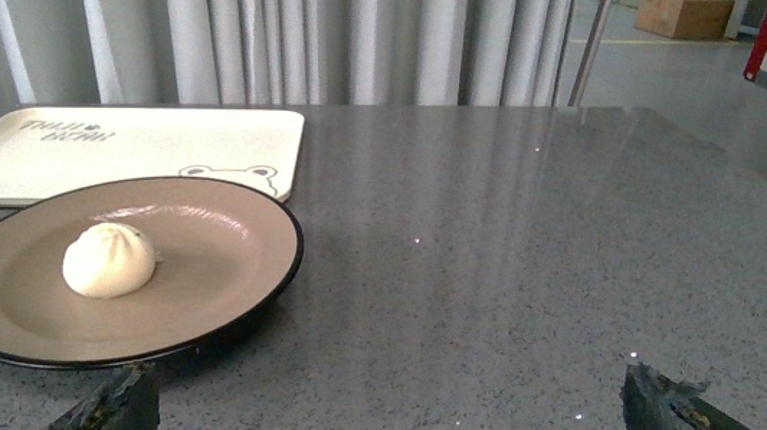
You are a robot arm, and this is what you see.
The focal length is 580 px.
> Give me the range from the camera to the tray at pixel (102, 144). [centimetres]
66.4 centimeters
> i wonder if the bun at pixel (111, 261) is wider than 4.6 centimeters
(yes/no)
yes
> The plate at pixel (218, 261) — depth in centimetres?
40.7 centimeters
> How far off is the bun at pixel (111, 261) from whoever took this picture in centimetres?
35.9 centimeters
